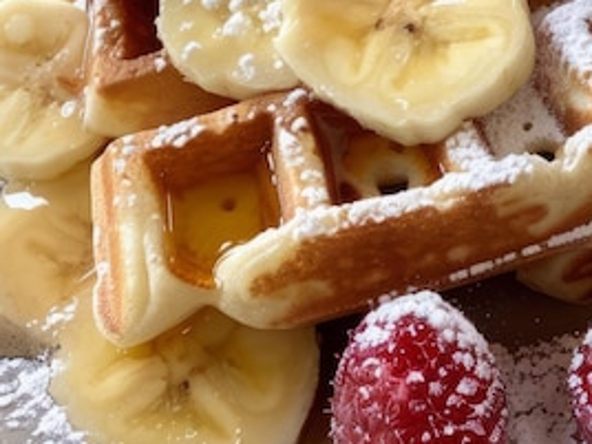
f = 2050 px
10 cm — is pixel <447, 23> closer than that to the camera? no
What's the range from the camera to pixel <305, 347> in cm? Tell me briefly. Close to 26.5 cm.
What's the distance between pixel <244, 71> and the waffle seen at <524, 171> in cm? Tell me briefly. Somewhere around 3.9 cm.
So how far away from us is the sliced banana seen at <188, 398> in this picture in cm? Tell me briefly. Around 25.9 cm.
Report the point-to-point distance between the raspberry seen at <418, 403> and the sliced banana seen at <188, 398>. [cm] Tell me briefly. Around 3.4 cm, point to point.
what is distance of the raspberry seen at <418, 403> to the camera
[cm] Tell me briefly. Close to 24.2 cm.
what is distance of the waffle seen at <524, 171> to the camera
[cm] Answer in a sentence. The depth is 25.7 cm.
Checking: how far is pixel <365, 157> from my camera right now in cm? Answer in a sentence. That's 27.1 cm.
